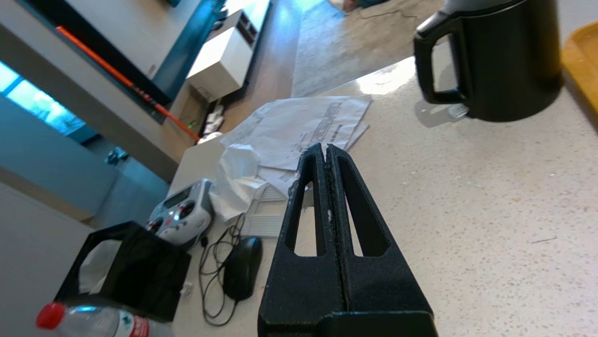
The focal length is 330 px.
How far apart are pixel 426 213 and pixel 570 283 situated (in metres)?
0.173

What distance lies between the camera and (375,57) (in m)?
2.273

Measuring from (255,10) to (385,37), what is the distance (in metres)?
1.826

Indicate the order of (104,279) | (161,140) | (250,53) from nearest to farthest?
(104,279), (161,140), (250,53)

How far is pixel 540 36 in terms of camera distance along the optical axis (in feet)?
1.289

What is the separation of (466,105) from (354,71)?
1.903 meters

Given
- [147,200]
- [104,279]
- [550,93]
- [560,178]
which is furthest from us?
[147,200]

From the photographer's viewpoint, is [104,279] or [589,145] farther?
[104,279]

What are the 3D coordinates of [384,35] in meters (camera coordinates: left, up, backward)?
(-0.628, 0.979, -2.371)

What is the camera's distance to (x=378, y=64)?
7.218 feet

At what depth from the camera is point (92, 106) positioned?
2.100 m

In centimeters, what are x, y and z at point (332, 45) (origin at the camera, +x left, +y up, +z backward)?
(-27.9, 104.4, -273.2)

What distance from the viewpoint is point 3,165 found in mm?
2594

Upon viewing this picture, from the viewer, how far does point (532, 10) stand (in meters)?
0.369

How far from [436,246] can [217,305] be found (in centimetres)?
38.5

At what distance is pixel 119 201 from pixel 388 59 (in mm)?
2715

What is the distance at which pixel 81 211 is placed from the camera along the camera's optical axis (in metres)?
3.055

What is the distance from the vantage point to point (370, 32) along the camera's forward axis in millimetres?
2505

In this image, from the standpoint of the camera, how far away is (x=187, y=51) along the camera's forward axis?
3.027m

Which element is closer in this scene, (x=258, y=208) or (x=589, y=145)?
(x=589, y=145)

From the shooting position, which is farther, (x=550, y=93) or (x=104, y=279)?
(x=104, y=279)

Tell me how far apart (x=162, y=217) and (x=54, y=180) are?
293.1cm

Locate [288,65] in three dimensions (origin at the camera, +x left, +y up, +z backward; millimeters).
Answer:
(102, 943, -2957)
